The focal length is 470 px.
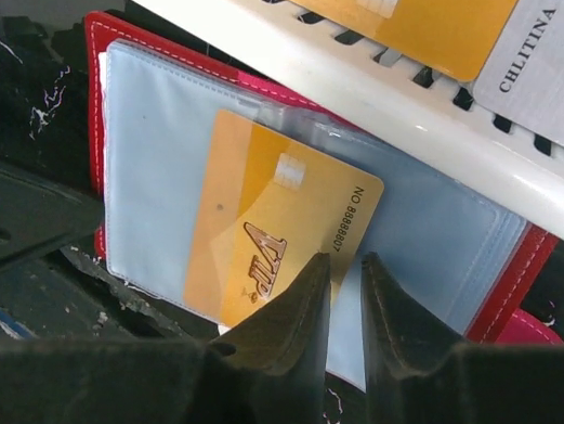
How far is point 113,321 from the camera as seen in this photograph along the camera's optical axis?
0.251m

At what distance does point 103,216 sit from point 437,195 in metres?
0.128

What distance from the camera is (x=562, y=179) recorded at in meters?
0.081

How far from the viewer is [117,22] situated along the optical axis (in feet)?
0.513

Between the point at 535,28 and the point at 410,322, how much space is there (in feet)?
0.202

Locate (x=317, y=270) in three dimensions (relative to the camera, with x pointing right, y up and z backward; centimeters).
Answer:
(1.0, -1.6, -13.0)

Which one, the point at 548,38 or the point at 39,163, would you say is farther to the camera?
the point at 39,163

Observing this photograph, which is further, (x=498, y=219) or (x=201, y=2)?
(x=498, y=219)

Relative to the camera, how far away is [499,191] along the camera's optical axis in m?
0.084

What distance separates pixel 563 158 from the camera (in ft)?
0.295

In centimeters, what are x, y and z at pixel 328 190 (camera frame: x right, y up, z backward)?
(1.4, 0.6, -13.9)

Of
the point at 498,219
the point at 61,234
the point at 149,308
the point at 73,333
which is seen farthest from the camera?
the point at 73,333

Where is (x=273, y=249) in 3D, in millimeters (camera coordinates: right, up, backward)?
(-2, -13, -159)

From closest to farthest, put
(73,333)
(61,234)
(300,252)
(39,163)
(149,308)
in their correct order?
1. (300,252)
2. (61,234)
3. (39,163)
4. (149,308)
5. (73,333)

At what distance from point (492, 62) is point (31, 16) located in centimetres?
16.0

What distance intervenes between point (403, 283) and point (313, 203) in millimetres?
37

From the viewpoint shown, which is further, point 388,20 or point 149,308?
point 149,308

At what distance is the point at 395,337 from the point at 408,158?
59mm

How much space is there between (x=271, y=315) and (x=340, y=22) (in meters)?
0.064

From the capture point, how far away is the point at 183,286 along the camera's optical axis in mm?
190

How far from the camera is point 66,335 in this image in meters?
0.277

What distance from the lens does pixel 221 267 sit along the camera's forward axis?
174 millimetres

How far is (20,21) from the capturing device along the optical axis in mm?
180
